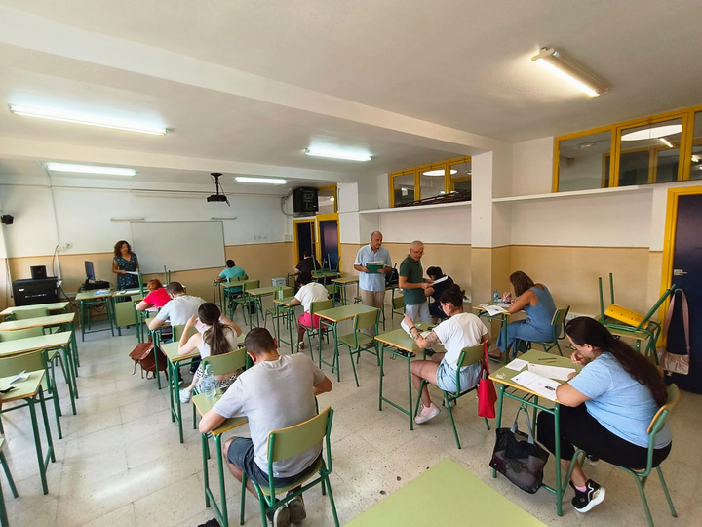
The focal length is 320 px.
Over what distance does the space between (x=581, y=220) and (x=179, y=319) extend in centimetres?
548

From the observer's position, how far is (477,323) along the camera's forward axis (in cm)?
259

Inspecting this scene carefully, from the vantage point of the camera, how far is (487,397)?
8.04 ft

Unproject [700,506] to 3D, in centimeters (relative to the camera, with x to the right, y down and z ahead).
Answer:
(220, 153, 203)

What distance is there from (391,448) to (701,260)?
12.4ft

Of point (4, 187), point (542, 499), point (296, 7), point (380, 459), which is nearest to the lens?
point (296, 7)

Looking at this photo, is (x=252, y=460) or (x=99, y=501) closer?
(x=252, y=460)

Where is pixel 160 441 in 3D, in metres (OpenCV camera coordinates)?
(-1.68, 1.57, 2.85)

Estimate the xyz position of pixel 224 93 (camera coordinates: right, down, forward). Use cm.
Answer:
(-97, -130, 248)

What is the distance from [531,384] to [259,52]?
287 centimetres

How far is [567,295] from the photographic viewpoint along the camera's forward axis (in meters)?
4.92

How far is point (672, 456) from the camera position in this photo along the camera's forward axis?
8.16 ft

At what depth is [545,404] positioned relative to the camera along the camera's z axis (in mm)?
3070

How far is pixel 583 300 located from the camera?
4773 mm

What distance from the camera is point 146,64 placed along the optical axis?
7.11ft

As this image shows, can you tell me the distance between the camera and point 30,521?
6.76 ft

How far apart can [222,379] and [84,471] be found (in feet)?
4.05

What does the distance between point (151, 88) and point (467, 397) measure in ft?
12.9

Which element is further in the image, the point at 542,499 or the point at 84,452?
the point at 84,452

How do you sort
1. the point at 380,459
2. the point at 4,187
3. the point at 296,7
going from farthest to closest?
the point at 4,187 > the point at 380,459 > the point at 296,7

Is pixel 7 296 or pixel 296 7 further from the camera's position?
pixel 7 296

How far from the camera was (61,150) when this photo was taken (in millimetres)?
4324

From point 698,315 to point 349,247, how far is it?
5985mm
